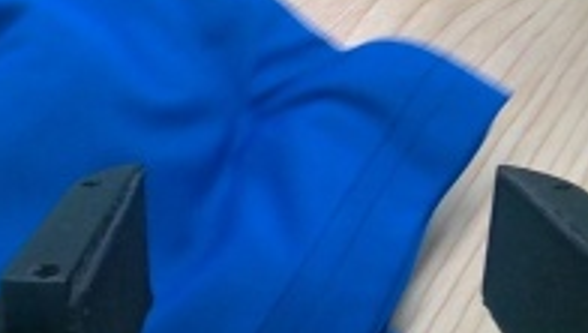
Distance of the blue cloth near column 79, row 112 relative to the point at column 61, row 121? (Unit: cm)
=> around 0.5 cm
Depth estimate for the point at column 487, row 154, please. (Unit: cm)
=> around 19.4 cm
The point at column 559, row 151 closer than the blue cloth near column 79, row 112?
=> no
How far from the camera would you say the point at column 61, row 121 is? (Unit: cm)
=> around 14.4 cm
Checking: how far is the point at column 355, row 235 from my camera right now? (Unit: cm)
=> around 14.7 cm
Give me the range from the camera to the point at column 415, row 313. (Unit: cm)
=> around 16.5 cm
